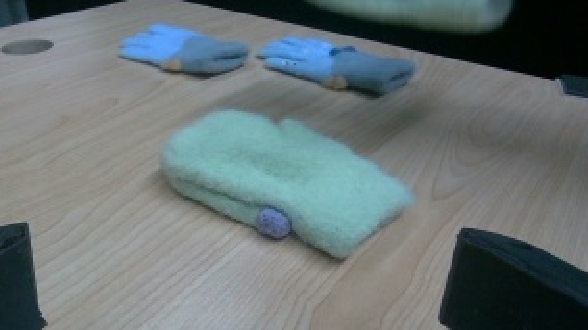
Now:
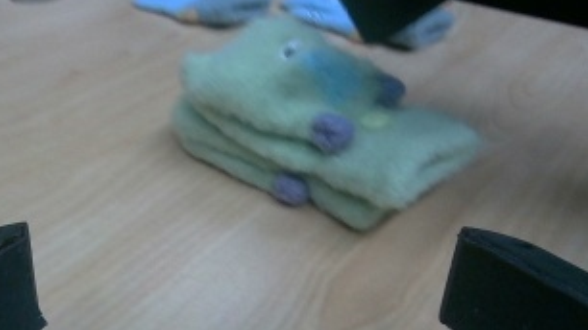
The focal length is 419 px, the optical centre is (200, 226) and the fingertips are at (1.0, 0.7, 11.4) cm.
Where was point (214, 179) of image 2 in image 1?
[201, 215]
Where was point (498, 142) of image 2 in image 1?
[461, 177]
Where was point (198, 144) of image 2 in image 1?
[186, 184]
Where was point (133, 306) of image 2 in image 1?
out of view
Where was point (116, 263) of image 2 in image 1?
[110, 297]
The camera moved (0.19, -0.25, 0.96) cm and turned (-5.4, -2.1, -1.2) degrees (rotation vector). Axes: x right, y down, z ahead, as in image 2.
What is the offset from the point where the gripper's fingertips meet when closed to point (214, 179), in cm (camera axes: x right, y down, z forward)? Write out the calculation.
Same point in image 1: (201, 215)
Lens distortion: small
Without the rotation = (201, 215) rotated by (5.4, 2.1, 1.2) degrees = (217, 175)
Parallax in y = 175 - 179 = -4 px, too small to triangulate
Depth by eye: about 19.3 cm
Right of the camera = (x - centre x) * depth / focal length = (214 - 200) * 19.3 / 419 = 0.6 cm
Down from the camera = (y - centre y) * depth / focal length = (179 - 226) * 19.3 / 419 = -2.2 cm
Offset = (right, down, depth) - fingertips = (0.6, -2.2, 19.3) - (1.0, 0.7, 11.4) = (-0.4, -2.9, 7.9) cm
Between the fingers? no
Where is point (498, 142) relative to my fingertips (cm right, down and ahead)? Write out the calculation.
Same point in image 1: (461, 177)
Lens distortion: small
Without the rotation = (461, 177) rotated by (5.4, 2.1, 1.2) degrees = (489, 141)
Parallax in x = 489 - 498 = -9 px, too small to triangulate
Depth by eye: about 21.3 cm
Right of the camera: about 15.4 cm
Down from the camera: about -4.3 cm
Offset = (right, down, depth) - fingertips = (15.4, -4.3, 21.3) - (1.0, 0.7, 11.4) = (14.4, -5.0, 9.9) cm
Between the fingers? no
